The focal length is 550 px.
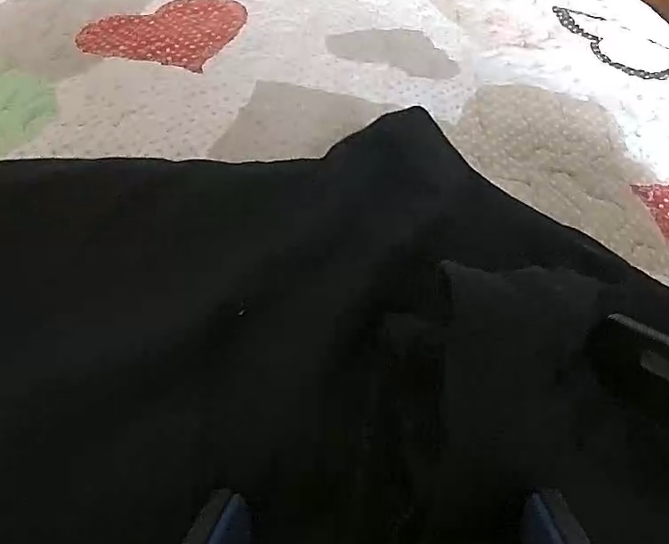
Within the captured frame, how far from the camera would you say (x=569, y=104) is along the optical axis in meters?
0.267

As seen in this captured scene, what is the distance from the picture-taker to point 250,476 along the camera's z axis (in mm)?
118

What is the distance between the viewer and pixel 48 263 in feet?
0.455

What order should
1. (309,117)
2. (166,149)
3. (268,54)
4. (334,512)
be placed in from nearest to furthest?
(334,512), (166,149), (309,117), (268,54)

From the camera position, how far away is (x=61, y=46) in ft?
0.820

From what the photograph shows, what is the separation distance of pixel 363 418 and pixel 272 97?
0.515ft

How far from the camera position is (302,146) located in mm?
214

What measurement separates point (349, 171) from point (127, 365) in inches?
3.66

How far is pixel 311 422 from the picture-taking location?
0.128 meters

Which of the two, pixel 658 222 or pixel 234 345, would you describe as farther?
pixel 658 222

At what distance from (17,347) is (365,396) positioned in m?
0.091

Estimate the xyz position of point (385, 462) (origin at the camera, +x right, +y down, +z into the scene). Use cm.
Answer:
(1.2, 4.4, 12.1)

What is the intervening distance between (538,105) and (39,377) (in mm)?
250

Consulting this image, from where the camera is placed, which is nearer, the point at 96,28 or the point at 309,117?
the point at 309,117

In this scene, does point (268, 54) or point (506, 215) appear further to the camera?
point (268, 54)

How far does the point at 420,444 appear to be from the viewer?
121 mm

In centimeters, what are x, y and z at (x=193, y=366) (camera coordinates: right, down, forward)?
(-3.5, 2.3, 13.2)

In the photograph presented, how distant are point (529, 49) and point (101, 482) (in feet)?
1.078

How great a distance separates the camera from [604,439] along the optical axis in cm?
13.2

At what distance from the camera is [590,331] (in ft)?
0.469

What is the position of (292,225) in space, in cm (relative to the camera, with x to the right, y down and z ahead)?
(-1.3, -1.4, 16.4)

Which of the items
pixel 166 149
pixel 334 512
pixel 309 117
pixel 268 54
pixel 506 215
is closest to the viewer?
pixel 334 512
